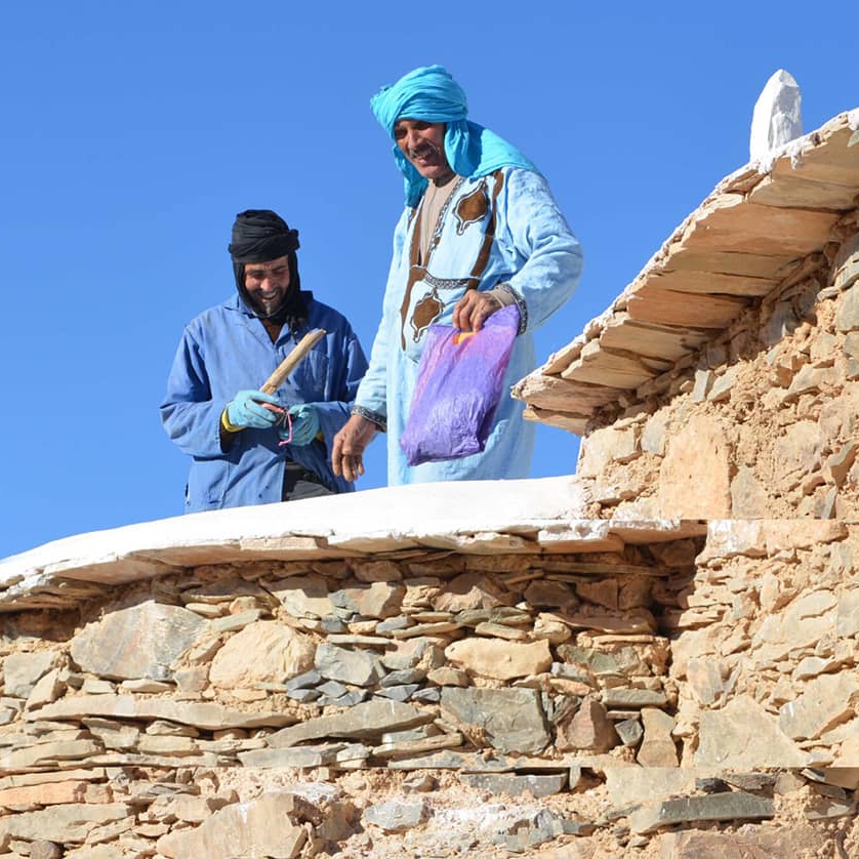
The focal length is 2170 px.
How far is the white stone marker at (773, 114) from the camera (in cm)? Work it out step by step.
Opposite edges: (777, 70), (777, 150)
Real span parallel to the image plane ≈ 24.5 cm
Span in the image = 150 - 70 = 80 px
Depth = focal length * real span / span in the image = 2170 * 24.5 / 80 = 664.6 cm
